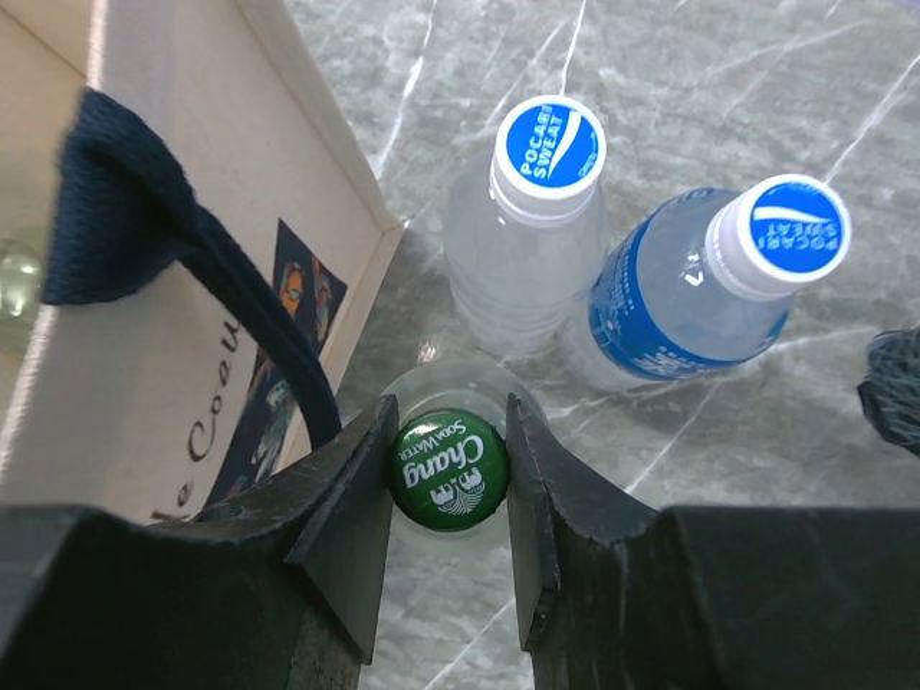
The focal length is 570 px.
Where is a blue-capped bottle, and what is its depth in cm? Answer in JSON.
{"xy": [525, 226], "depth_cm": 17.3}
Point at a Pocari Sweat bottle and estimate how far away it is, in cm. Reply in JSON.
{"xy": [692, 298], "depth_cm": 18.0}
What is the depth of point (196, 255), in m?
0.11
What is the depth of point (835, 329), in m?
0.35
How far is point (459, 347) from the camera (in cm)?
35.2
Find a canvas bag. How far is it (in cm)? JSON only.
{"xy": [112, 427], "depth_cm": 11.3}
